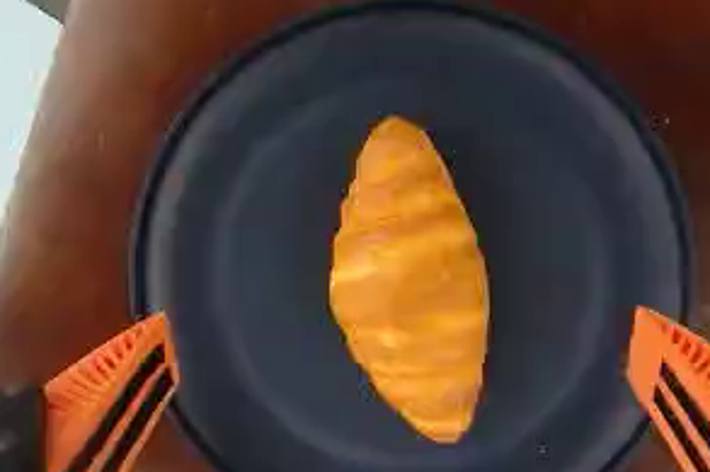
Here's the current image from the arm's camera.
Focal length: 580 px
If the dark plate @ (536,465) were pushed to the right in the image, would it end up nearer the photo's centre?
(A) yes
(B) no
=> (B)
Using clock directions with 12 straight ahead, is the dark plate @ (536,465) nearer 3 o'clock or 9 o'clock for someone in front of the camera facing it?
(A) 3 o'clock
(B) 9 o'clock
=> (B)
